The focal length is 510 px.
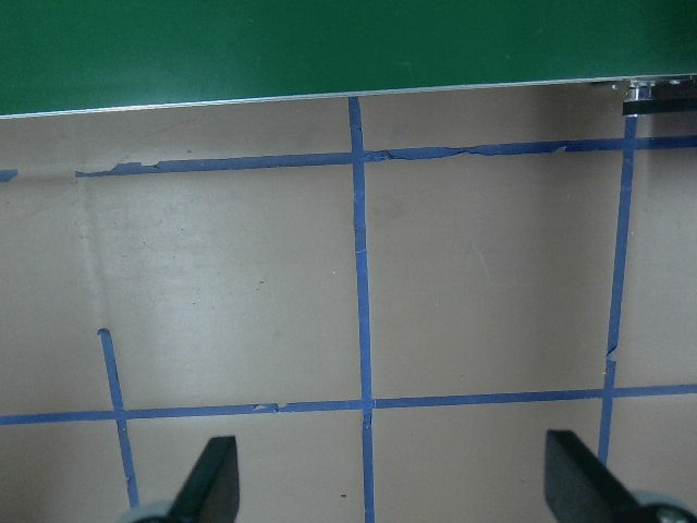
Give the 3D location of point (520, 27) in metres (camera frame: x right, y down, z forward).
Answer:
(0.118, -0.163, 0.352)

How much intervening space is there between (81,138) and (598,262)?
475 millimetres

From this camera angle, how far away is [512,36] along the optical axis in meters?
0.353

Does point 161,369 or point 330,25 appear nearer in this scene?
point 330,25

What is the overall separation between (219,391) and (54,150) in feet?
0.869

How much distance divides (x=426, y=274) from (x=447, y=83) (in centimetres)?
17.6

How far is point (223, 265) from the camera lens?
466 millimetres

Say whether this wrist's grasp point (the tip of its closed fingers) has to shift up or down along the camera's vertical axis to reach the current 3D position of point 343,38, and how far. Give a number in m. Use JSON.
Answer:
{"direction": "up", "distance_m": 0.213}

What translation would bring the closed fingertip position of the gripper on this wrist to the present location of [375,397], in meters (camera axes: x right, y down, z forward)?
(0.012, 0.076, 0.338)

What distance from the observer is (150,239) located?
1.510 feet

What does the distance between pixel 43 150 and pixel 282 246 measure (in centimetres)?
22.4

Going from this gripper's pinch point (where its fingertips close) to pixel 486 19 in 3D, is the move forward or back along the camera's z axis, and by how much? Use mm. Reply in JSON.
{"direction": "forward", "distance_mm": 190}

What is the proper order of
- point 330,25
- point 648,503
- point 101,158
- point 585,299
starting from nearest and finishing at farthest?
point 330,25
point 101,158
point 585,299
point 648,503

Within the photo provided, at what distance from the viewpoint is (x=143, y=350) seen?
0.486 m

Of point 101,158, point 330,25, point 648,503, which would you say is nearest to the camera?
point 330,25

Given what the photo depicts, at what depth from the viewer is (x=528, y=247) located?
46.3cm

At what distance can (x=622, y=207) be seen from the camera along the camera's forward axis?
1.491 ft

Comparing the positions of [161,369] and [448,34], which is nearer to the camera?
[448,34]

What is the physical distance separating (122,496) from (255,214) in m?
0.332

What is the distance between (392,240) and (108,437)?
1.138ft

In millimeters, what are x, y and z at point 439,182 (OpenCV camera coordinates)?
(79, -70, 449)

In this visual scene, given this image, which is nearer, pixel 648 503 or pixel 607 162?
pixel 607 162

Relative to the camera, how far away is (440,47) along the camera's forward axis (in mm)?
354

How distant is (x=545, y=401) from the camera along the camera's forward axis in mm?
501

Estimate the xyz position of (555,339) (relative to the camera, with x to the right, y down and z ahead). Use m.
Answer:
(0.196, 0.074, 0.485)

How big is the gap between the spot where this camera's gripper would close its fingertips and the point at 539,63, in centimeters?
30.3

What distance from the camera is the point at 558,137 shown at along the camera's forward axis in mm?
440
